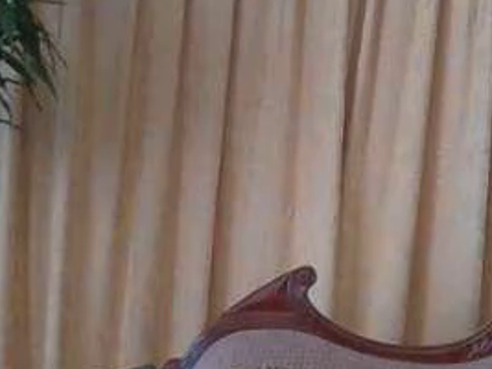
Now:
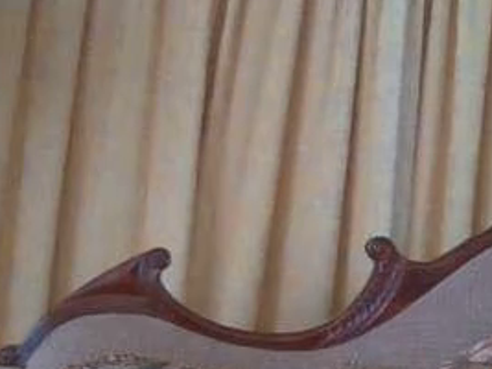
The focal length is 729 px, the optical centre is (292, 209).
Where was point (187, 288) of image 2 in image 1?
[334, 304]
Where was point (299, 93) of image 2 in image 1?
[437, 108]
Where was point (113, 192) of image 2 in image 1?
[262, 214]
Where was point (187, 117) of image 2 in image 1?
[328, 139]
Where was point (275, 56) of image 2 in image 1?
[412, 74]
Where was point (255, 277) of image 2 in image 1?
[400, 291]
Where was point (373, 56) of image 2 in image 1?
out of view
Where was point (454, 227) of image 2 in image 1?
out of view
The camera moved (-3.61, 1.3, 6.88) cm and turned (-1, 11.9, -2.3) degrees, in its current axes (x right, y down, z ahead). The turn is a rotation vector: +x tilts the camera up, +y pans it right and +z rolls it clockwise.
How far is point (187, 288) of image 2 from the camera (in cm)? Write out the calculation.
Match in image 1: (334, 304)
Lens distortion: small
Corrected for the turn = (334, 304) rotated by (1, -11.9, 2.3) degrees = (178, 291)
Disparity in x = 178 - 187 = -9 px, too small to triangulate
Depth ≈ 228.5 cm
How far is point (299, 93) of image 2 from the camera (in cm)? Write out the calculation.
Match in image 1: (437, 108)
Lens distortion: small
Corrected for the turn = (437, 108) rotated by (1, -11.9, 2.3) degrees = (288, 100)
Disparity in x = 288 - 299 = -11 px
Pixels from centre = 288 - 292 = -4 px
Depth = (focal length * move right - pixels from centre * move ahead) / disparity = (729 * (-3.61) - (-4) * 6.88) / (-11) = (-2631.69 - (-27.52)) / (-11) = -2604.17 / (-11) = 236.7 cm
